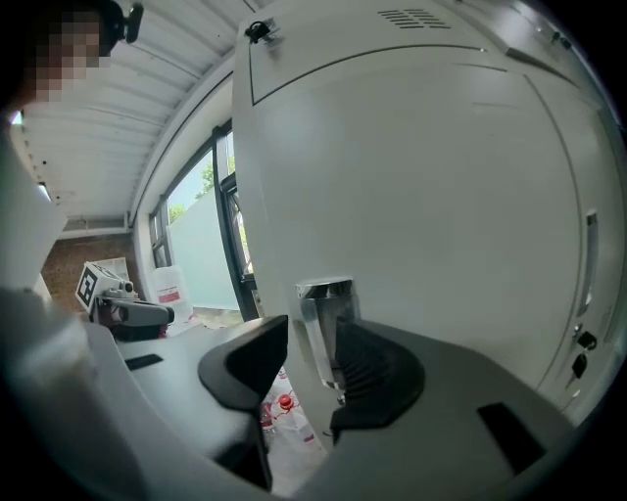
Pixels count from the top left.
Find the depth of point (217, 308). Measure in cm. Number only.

142.5

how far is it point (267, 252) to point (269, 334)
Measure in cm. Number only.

6.1

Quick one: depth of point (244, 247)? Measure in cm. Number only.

122.8

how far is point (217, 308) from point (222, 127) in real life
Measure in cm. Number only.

193.6

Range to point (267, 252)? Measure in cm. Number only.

11.5

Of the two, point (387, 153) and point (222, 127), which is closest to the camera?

point (387, 153)

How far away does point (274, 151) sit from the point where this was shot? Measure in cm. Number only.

10.3

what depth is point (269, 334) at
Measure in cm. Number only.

7.6

